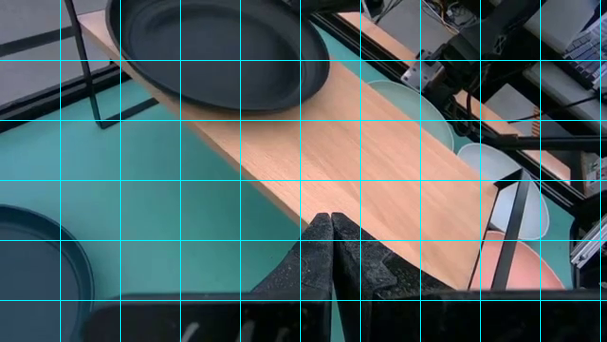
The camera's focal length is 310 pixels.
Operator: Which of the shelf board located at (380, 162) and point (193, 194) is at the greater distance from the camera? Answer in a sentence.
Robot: In terms of distance to the camera, between the shelf board located at (380, 162) and point (193, 194) the larger belongs to point (193, 194).
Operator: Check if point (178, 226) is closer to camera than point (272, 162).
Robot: No
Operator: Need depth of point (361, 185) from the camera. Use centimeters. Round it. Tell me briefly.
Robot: The camera depth at point (361, 185) is 27cm.
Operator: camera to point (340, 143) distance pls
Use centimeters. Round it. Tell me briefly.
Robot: Point (340, 143) appears at a camera distance of 29cm.
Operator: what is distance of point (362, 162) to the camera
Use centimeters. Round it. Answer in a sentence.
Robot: Seen from the camera, point (362, 162) lies at a depth of 28cm.
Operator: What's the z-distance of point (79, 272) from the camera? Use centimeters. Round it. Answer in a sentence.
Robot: As far as I can tell, point (79, 272) is 28cm from the camera.
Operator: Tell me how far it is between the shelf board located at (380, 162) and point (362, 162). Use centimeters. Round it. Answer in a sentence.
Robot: As the crow flies, the shelf board located at (380, 162) to point (362, 162) is 2cm.
